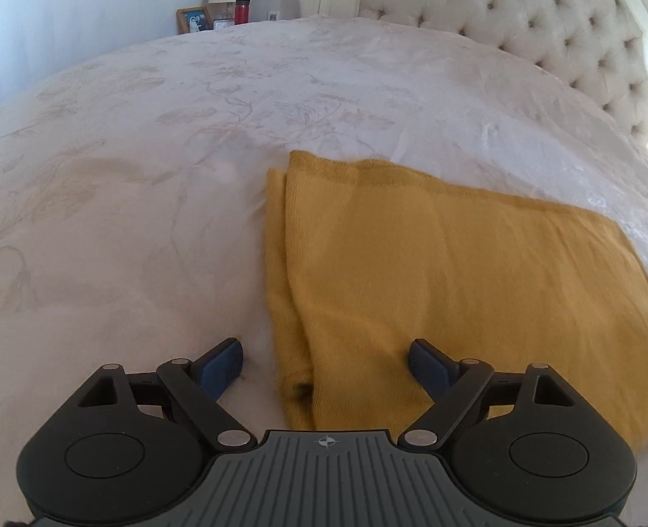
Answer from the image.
What is the direct line distance between the white bedspread at (160, 180) and the mustard-yellow knit cloth at (449, 278) in m? Tell me briefly.
Approximately 0.194m.
For this image, determine the depth of the white bedspread at (160, 180). Give it in m. Answer in a sentence.
It's about 0.193m away.
If you measured from the camera, how much farther would the spot at pixel (428, 265) be than the spot at pixel (162, 426) in m? Answer in a sentence.
My estimate is 0.106m.
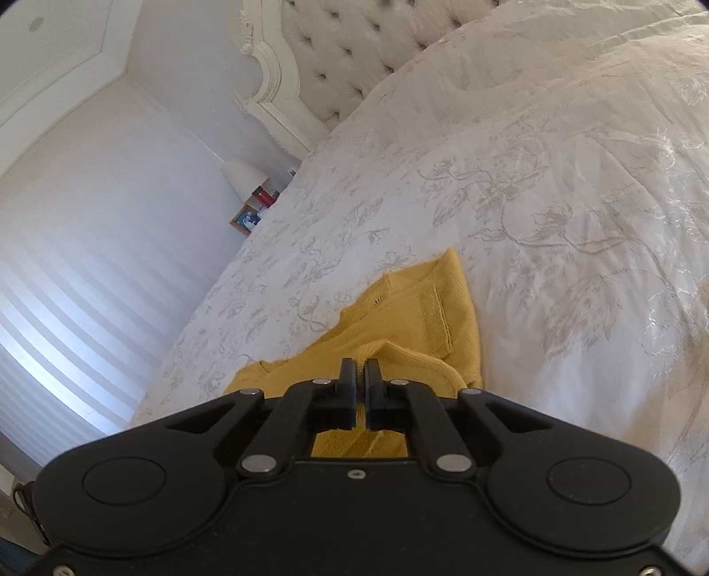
What is the direct line distance between the white wall at (111, 200) and the embroidered bedspread at (554, 200) in m? Tell me briefly.
Approximately 1.808m.
For this image, determine the depth of the embroidered bedspread at (554, 200). Give it in m. Answer in a sentence.
It's about 0.240m away.
If you measured from the camera, how much farther would the white wall at (111, 200) be than the spot at pixel (486, 205) in m? Answer in a sentence.
My estimate is 0.971m.
